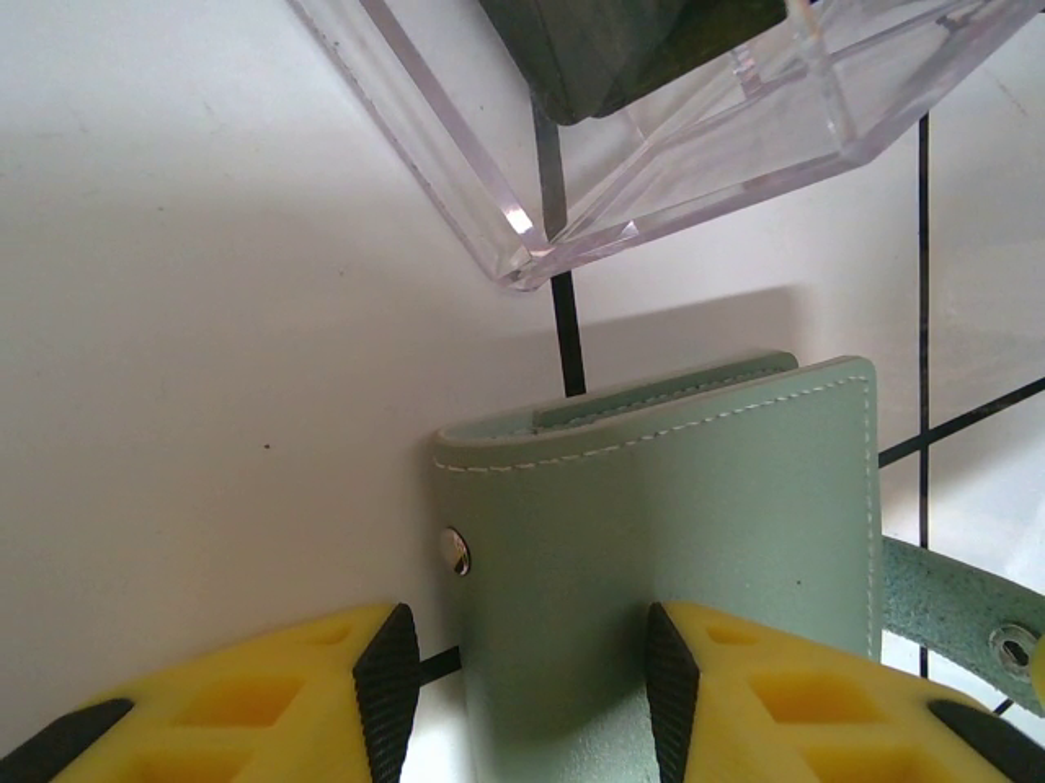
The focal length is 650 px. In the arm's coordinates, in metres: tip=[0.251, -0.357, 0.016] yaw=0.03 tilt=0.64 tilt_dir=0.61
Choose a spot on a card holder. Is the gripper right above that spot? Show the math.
Card holder: pixel (686, 555)
Spot straight below the gripper: (529, 630)
Gap right in the picture ≈ 0.020 m
Gap up in the picture ≈ 0.010 m
Picture right, in the arm's axes = (cos(yaw), sin(yaw)) = (cos(0.03), sin(0.03)) = (1.000, 0.030)
Picture up, in the arm's axes = (-sin(yaw), cos(yaw)) = (-0.030, 1.000)
Move = gap right × picture right + gap up × picture up = 0.020 × (1.000, 0.030) + 0.010 × (-0.030, 1.000) = (0.020, 0.011) m
Goal = tip + move = (0.251, -0.357) + (0.020, 0.011) = (0.271, -0.346) m
Length of the move = √(0.020² + 0.011²) = 0.023 m
Lined up (within 0.02 m)? 0.023 ≥ 0.02, so no
